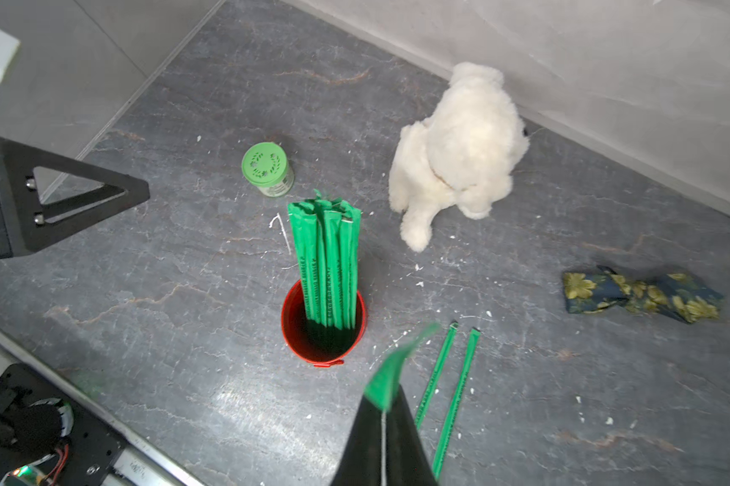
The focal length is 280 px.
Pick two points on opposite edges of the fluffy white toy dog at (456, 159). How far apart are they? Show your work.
Actual size ≈ 22.0 cm
Endpoints: (401, 225), (509, 97)
Size in pixels = √((509 − 401)² + (225 − 97)²) = 167 px
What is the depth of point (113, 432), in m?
0.378
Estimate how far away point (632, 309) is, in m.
0.418
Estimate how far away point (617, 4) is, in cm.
36.9
